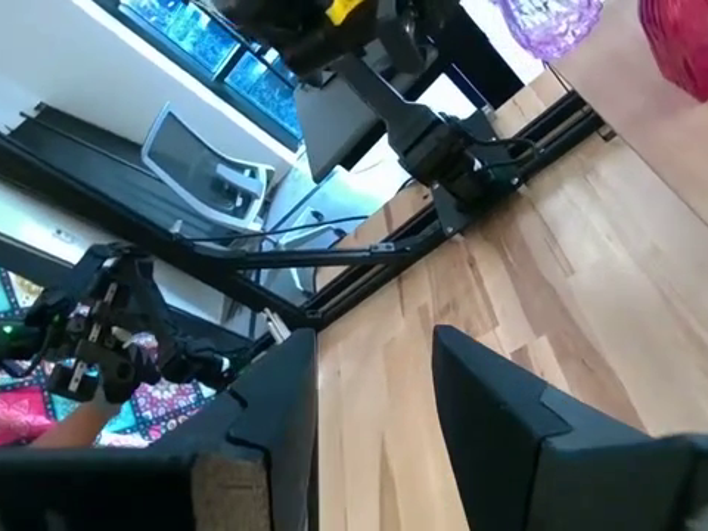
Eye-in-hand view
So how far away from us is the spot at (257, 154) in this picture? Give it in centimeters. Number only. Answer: 379.5
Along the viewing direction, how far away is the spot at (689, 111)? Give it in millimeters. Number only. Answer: 349
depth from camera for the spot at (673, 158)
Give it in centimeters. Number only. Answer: 34.0
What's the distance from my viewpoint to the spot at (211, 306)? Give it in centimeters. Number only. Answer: 319.6
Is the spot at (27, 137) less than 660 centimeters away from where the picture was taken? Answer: Yes
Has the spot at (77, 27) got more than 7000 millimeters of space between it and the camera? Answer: No
